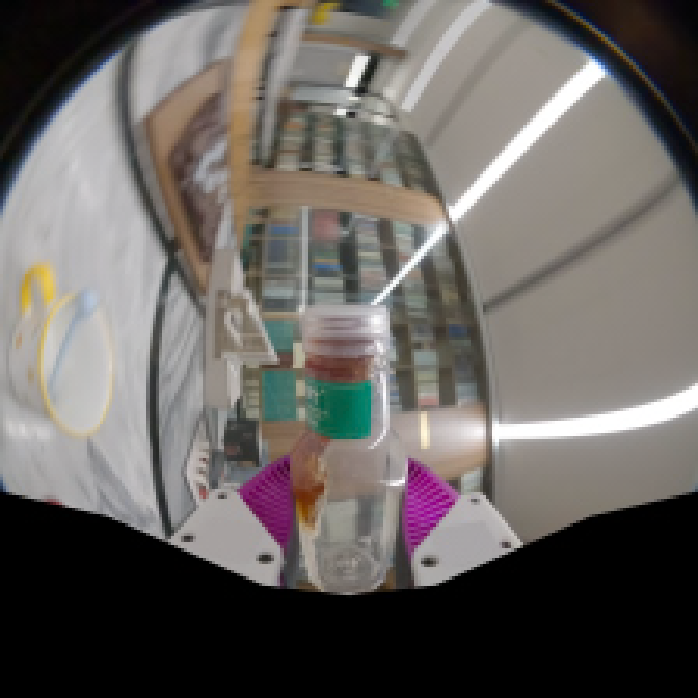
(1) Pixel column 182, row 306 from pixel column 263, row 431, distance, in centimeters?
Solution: Approximately 178 cm.
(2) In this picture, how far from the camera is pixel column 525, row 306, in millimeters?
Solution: Approximately 2430 mm.
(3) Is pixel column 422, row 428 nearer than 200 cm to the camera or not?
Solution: No.
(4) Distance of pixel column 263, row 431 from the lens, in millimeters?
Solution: Approximately 2126 mm.
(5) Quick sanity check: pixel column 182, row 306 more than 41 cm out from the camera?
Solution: Yes.
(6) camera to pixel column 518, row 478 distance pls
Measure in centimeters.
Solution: Approximately 233 cm.
